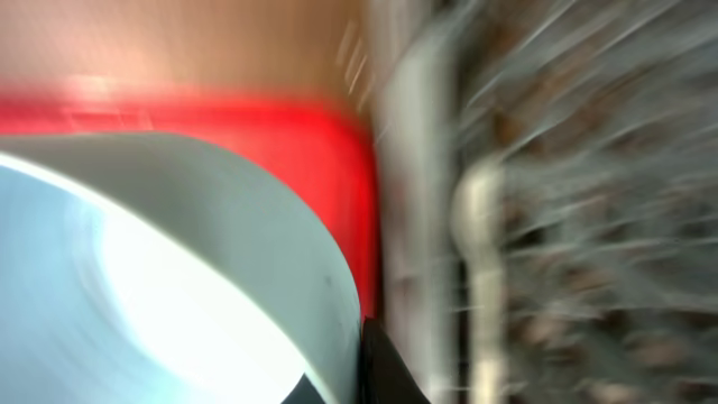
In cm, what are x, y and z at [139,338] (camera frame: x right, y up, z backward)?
(-7.2, -4.6, -12.1)

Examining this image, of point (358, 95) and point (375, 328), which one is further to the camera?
point (358, 95)

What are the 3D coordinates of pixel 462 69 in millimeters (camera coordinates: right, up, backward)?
(54, 66, -183)

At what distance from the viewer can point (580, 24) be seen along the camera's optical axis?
0.17 m

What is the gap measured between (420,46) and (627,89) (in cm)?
10.5

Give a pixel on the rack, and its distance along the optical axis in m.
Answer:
[561,168], 0.191 m

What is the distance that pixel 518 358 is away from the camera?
0.22m

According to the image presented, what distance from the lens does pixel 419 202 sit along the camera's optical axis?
200mm

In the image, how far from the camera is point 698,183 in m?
0.19

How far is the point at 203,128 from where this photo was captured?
0.640 feet

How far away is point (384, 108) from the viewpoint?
189 millimetres

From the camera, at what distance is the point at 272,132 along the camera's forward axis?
0.20 m

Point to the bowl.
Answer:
[168, 258]

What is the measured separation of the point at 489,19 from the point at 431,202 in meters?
0.10

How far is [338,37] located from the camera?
0.603ft

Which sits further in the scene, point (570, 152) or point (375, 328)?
point (570, 152)

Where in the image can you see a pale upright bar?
(477, 247)

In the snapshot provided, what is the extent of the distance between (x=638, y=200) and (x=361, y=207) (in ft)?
0.49

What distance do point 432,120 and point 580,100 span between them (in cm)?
7.4
